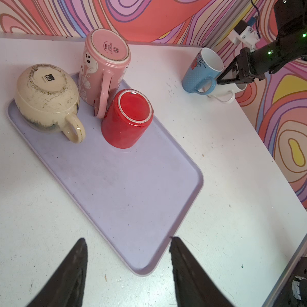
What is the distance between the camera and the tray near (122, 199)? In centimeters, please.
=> 33.2
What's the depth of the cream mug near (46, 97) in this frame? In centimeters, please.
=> 25.7
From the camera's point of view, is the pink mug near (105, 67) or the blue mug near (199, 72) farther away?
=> blue mug
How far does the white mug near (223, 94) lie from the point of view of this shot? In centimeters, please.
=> 56.5
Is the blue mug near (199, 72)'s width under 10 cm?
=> Yes
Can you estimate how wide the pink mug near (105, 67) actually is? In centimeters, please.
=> 7.7
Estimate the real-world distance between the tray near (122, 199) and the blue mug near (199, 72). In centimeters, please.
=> 39.3
